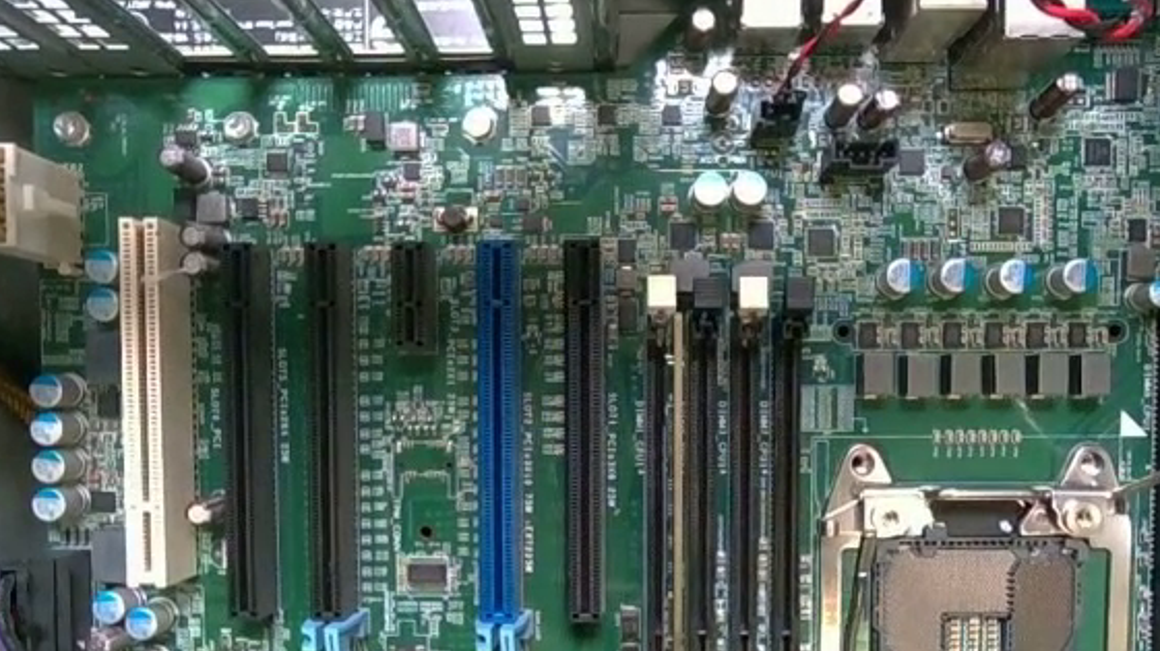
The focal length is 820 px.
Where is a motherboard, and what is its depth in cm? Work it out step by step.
Location: (524, 414)
Edge pixels: (37, 498), (1155, 457)
Size in the image = √((1155 - 37)² + (498 - 457)²) = 1119 px
Actual size ≈ 27.4 cm
Distance = focal length · actual size / size in the image = 820 · 27.4 / 1119 = 20.1 cm
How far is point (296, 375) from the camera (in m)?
0.202
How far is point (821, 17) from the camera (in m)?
0.184
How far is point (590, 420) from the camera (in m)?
0.199
